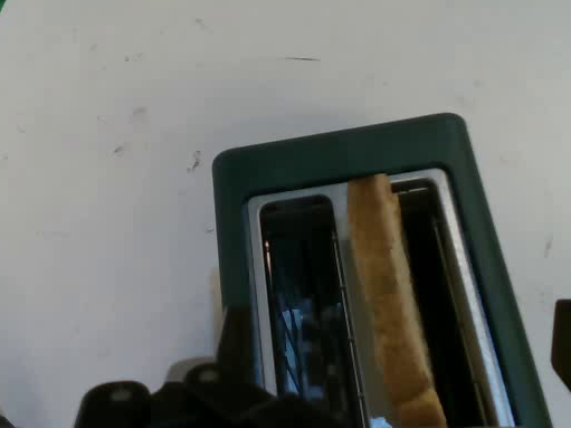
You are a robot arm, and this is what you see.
the toast @ column 388, row 306 depth estimate (millimetres): 238
the spot at pixel column 144, row 319 distance from viewpoint (millimetres): 479
farther target (the spot at pixel column 492, row 254, the spot at pixel column 119, row 267): spot at pixel column 119, row 267
direct distance the toast @ column 388, row 306–the spot at pixel column 144, row 319 (millimetres): 280
distant one of the spot at pixel column 475, row 331, the spot at pixel column 317, row 343: spot at pixel column 317, row 343
the spot at pixel column 393, row 302 depth (millimetres): 238
